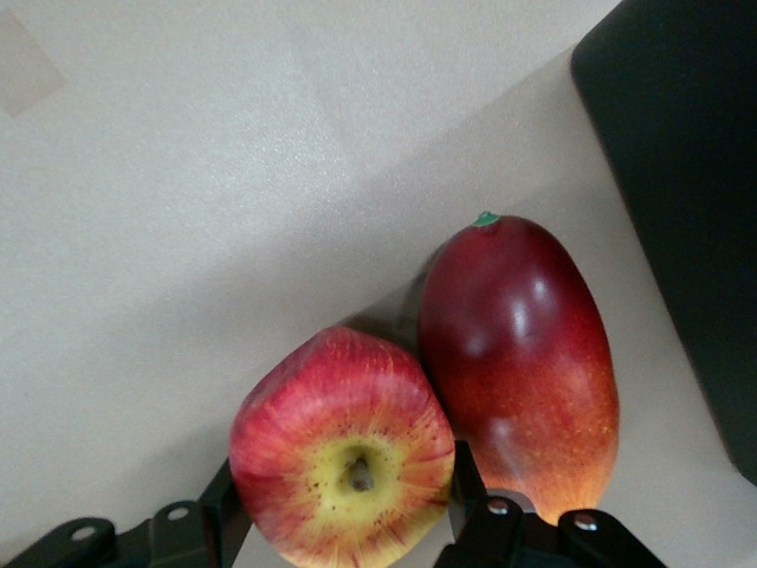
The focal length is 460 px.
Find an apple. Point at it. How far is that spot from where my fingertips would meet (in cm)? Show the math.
Where the fingertips would meet: at (353, 462), depth ≈ 16.4 cm
Apple: at (343, 440), depth ≈ 12.8 cm
Forward = object depth - fingertip depth = 12.8 - 16.4 = -3.6 cm
Right of the fingertips ≈ 0.0 cm
Down from the fingertips ≈ -2.0 cm
Distance = √(forward² + right² + down²) = √((-3.6)² + 0.0² + (-2.0)²) = 4.1 cm
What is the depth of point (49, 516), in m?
0.18
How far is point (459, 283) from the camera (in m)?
0.15
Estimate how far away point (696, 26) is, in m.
0.12
